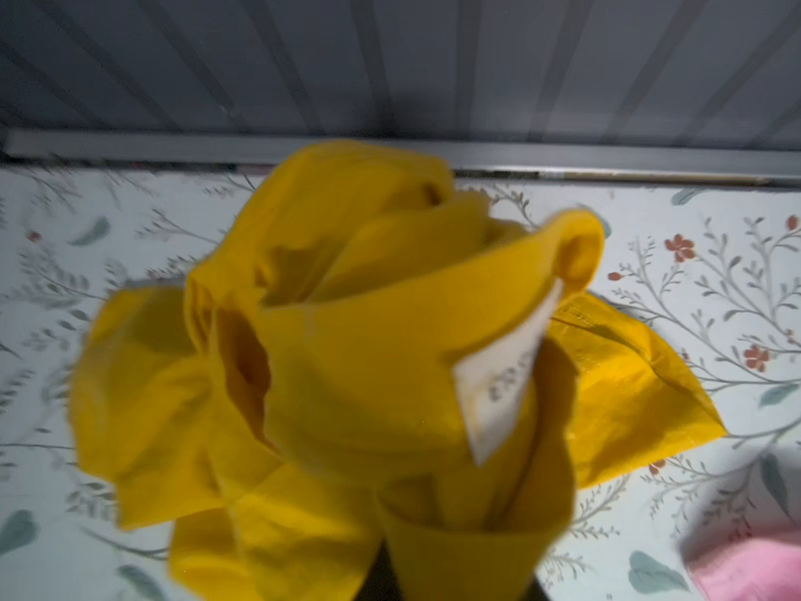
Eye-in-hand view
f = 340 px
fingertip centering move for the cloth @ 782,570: Right: 176 millimetres / down: 109 millimetres
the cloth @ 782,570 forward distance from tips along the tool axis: 34 millimetres
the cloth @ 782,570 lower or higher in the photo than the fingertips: Lower
